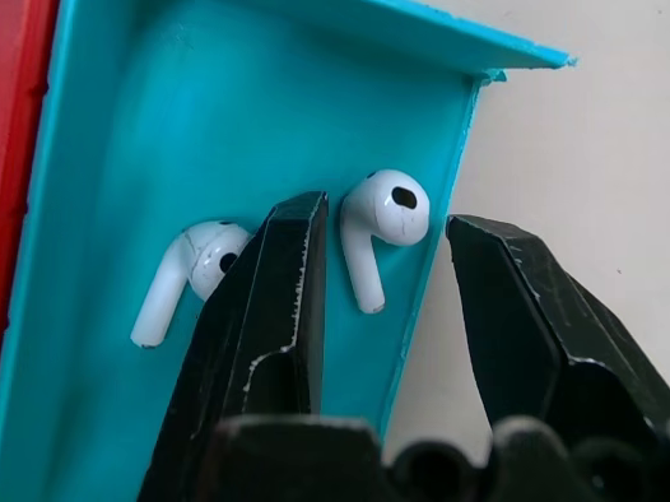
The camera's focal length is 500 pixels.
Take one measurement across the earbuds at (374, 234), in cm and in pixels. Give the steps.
Physical size ≈ 2.5 cm
Edge pixels: (349, 276), (409, 176)
Size in the image = √((409 − 349)² + (276 − 176)²) = 117 px
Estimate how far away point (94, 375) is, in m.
0.102
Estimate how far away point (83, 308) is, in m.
0.096
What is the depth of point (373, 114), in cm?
10.5
